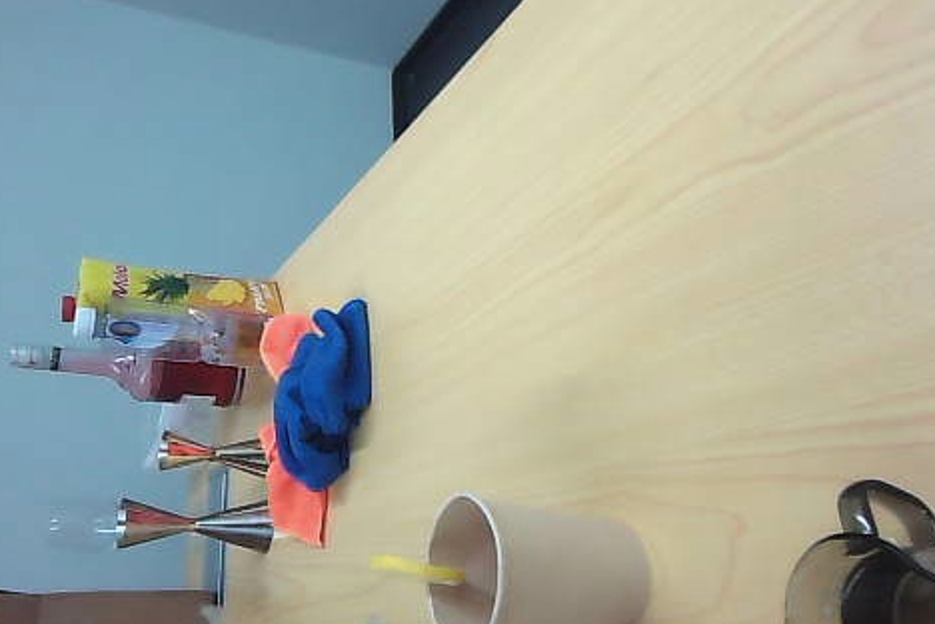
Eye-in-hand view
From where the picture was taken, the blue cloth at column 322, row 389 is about 792 millimetres away.
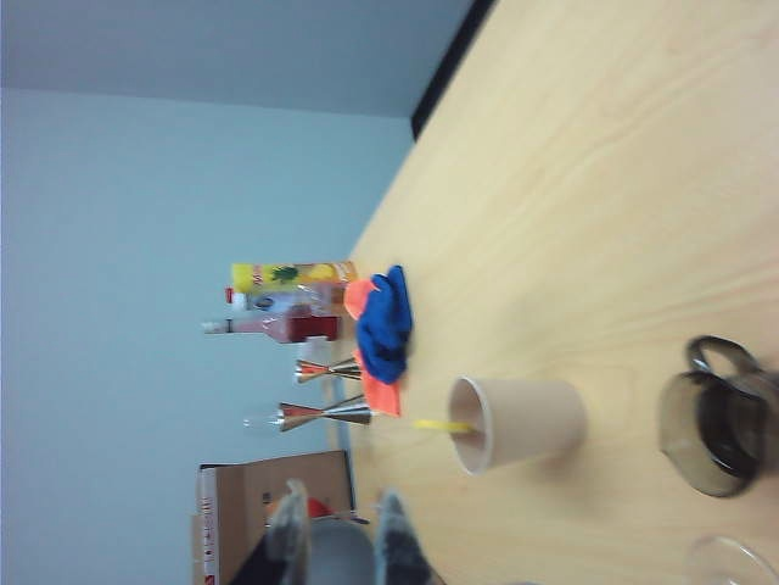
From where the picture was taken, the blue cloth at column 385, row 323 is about 788 millimetres away.
